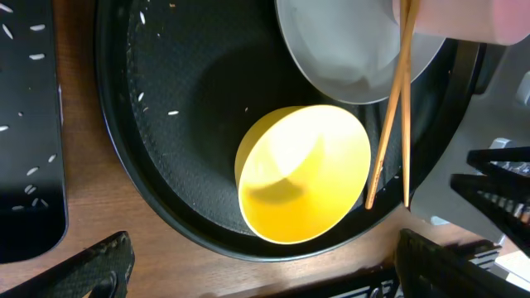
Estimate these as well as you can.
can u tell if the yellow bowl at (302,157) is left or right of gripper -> right
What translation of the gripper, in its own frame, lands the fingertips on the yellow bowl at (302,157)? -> right: 1.4 inches, down: 1.9 inches and forward: 6.2 inches
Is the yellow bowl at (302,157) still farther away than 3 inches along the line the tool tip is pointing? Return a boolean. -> true
